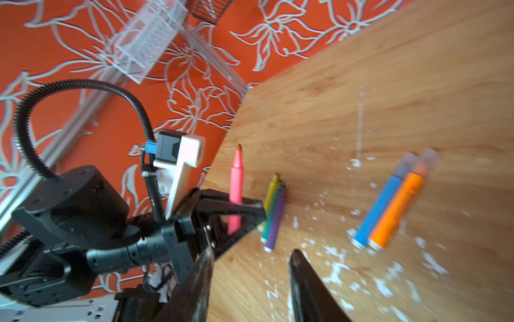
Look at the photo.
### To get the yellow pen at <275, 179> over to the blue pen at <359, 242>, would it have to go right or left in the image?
right

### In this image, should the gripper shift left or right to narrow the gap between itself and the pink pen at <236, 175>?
left

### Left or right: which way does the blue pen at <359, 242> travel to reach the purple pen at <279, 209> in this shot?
left

